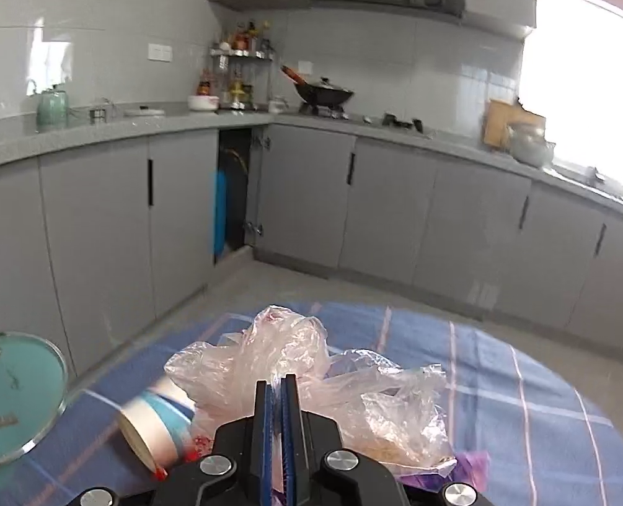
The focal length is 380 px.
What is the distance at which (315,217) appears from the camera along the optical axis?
6.241 ft

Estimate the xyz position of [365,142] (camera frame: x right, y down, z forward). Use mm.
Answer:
(253, -511, 1703)

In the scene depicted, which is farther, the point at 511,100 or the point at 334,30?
the point at 334,30

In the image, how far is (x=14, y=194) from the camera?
25.93 inches

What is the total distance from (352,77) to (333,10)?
18.28 inches

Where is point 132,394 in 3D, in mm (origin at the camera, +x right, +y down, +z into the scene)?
(-160, 126, 300)

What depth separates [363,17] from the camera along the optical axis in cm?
200.8

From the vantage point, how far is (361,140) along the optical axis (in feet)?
5.599

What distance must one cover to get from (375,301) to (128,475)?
1.677 meters

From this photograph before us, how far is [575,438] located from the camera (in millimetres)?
308

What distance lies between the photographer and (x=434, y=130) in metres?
2.101

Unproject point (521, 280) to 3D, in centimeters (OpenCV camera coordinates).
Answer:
(102.6, 10.6, 166.0)

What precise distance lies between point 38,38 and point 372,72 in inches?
69.91

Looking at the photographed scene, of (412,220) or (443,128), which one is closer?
(412,220)

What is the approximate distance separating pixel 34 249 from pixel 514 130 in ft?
6.320

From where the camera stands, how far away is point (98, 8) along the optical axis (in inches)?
48.99

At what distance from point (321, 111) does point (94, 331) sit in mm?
1528

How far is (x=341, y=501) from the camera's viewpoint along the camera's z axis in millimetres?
66

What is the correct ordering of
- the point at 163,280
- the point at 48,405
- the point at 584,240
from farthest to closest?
the point at 584,240 → the point at 163,280 → the point at 48,405

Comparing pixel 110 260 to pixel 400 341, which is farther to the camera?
pixel 110 260

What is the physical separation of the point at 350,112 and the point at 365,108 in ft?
0.314

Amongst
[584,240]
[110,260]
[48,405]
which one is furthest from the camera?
[584,240]

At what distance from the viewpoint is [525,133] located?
5.059ft
